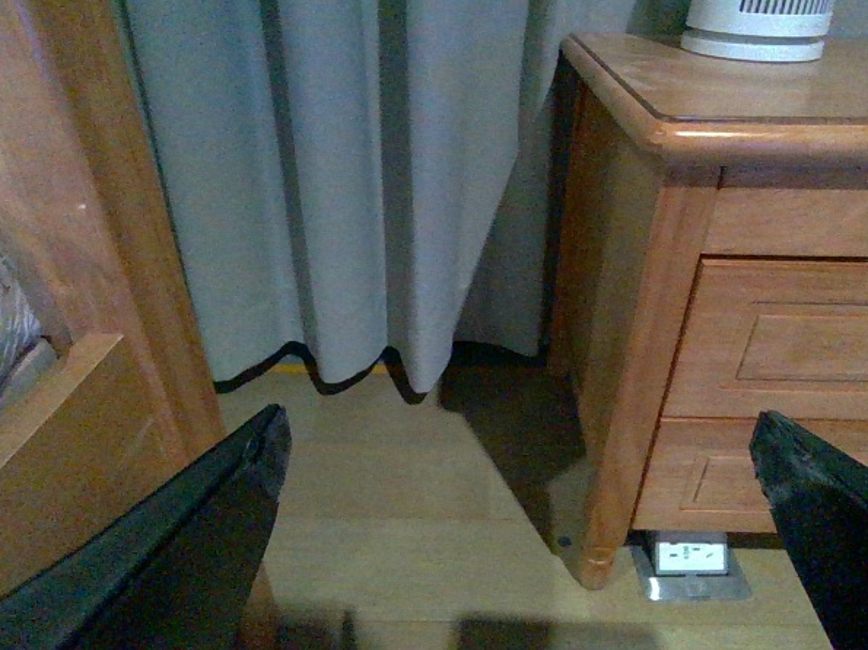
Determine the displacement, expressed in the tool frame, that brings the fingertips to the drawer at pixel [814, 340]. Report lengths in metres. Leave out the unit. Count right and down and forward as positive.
0.245, 0.161, 0.275
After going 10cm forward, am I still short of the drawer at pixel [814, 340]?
Yes.
